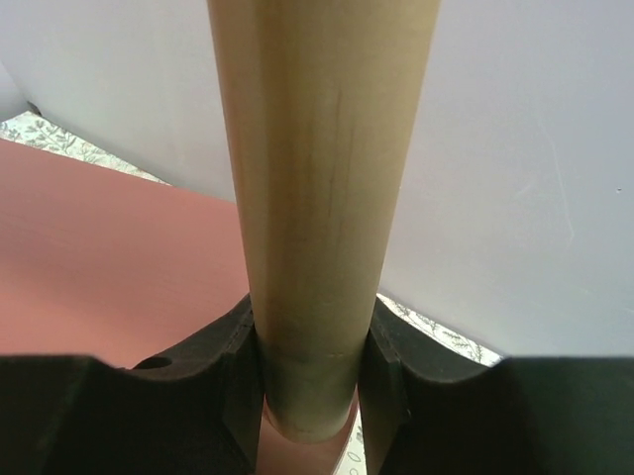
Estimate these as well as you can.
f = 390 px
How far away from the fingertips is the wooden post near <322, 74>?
The wooden post near <322, 74> is located 10.4 cm from the end effector's fingertips.
